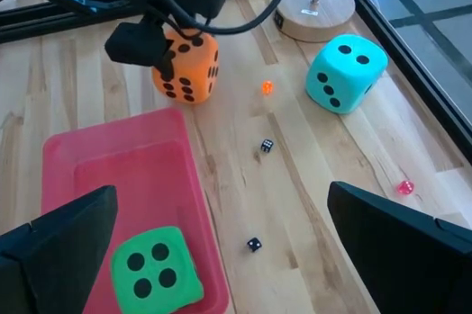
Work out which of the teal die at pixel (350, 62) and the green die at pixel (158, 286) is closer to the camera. That would be the green die.
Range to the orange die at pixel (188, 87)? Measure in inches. Looks like 17 inches.
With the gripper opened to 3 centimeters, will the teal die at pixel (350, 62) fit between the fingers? No
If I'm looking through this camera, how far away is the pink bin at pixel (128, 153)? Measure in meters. The depth is 0.44 meters.
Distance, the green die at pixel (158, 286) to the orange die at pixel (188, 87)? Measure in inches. It's about 10 inches.
